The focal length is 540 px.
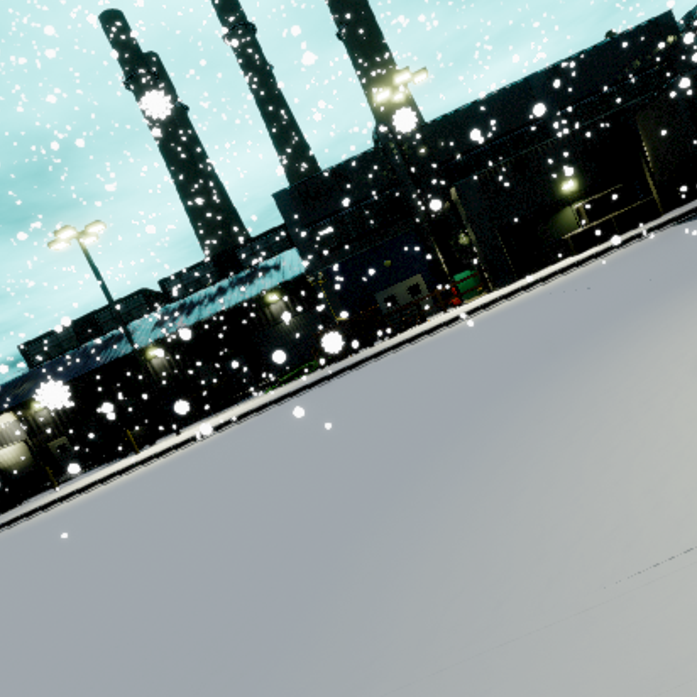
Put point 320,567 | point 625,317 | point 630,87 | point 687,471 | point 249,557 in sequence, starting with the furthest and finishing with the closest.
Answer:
point 630,87
point 625,317
point 249,557
point 320,567
point 687,471

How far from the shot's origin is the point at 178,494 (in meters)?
10.00

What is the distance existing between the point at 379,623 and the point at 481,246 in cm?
2248

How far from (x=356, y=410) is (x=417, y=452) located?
475 centimetres

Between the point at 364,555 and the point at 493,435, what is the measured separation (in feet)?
6.05

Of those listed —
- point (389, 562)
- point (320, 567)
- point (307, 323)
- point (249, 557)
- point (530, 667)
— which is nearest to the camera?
point (530, 667)

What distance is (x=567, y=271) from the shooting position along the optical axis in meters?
19.0

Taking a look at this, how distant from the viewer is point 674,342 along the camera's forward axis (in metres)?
5.01

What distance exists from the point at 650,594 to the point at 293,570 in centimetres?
255

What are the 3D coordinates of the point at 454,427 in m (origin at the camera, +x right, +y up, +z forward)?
(1.15, -0.85, 5.72)

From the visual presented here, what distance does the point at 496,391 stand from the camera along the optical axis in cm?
644

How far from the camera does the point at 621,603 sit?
79.5 inches

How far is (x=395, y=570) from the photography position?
124 inches

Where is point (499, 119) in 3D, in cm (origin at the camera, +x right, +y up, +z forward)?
(883, 1315, 3116)

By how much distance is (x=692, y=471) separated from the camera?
2.66 metres

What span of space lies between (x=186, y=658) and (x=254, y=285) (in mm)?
33375

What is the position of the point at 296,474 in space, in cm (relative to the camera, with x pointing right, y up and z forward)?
(-65, -166, 711)

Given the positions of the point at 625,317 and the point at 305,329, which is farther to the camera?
the point at 305,329

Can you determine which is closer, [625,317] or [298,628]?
[298,628]

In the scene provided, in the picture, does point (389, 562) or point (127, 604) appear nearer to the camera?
point (389, 562)

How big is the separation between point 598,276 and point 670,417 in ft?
37.4

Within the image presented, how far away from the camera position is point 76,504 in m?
17.5

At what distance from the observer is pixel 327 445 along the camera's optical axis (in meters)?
8.05
